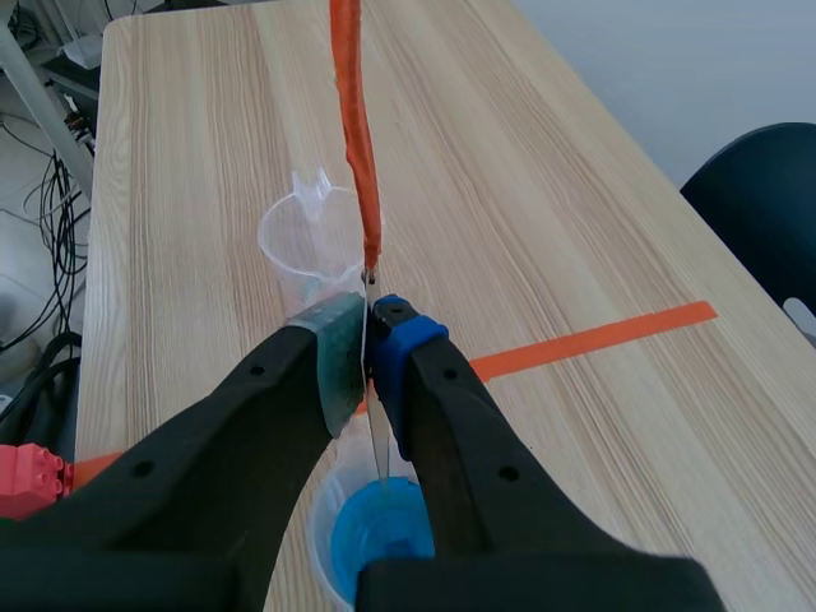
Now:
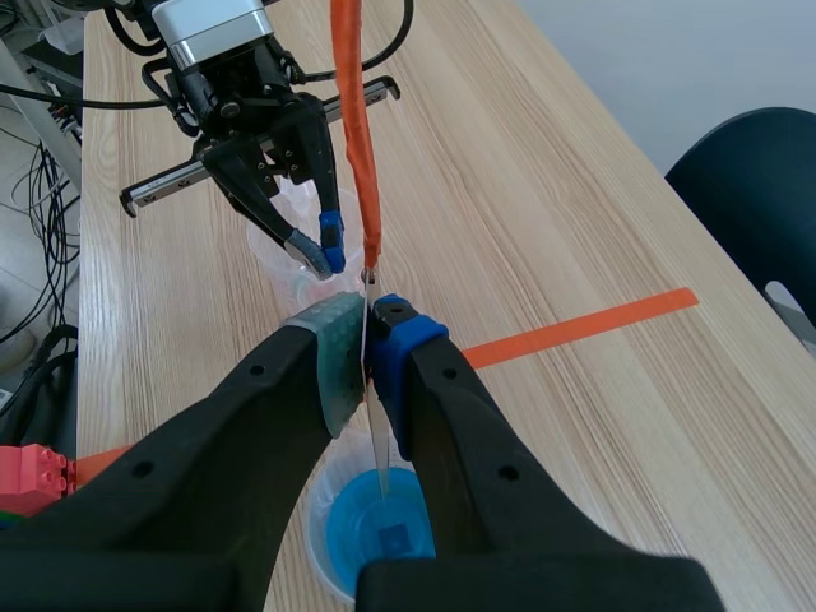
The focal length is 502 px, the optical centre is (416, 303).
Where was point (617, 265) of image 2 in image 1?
[633, 277]
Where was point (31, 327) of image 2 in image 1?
[35, 335]
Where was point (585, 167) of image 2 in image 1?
[600, 180]
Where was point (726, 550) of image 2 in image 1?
[753, 574]
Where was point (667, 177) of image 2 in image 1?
[682, 191]
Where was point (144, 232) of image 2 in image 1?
[153, 234]
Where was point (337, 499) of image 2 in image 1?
[342, 510]
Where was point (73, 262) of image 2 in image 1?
[81, 272]
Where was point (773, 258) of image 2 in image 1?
[793, 275]
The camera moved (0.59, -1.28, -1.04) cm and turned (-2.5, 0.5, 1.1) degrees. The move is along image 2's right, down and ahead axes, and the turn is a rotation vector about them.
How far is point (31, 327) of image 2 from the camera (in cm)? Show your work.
Same point in image 1: (35, 335)
Lens distortion: small
With the camera's turn undone = (35, 335) rotated by (2.5, -0.5, -1.1) degrees = (29, 321)
Parallax in y = 321 - 327 = -6 px, too small to triangulate
Depth by eye ~ 116.8 cm
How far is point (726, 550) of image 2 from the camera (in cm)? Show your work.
Same point in image 1: (753, 574)
Lens distortion: small
With the camera's turn undone = (753, 574) rotated by (2.5, -0.5, -1.1) degrees = (744, 539)
Parallax in x = 744 - 726 = 18 px
Pixels from centre = 744 - 416 = 328 px
Depth = (focal length * move right - pixels from centre * move ahead) / parallax = (502 * 0.59 - 328 * (-1.04)) / 18 = (296.18 - (-341.12)) / 18 = 637.3 / 18 = 35.4 cm
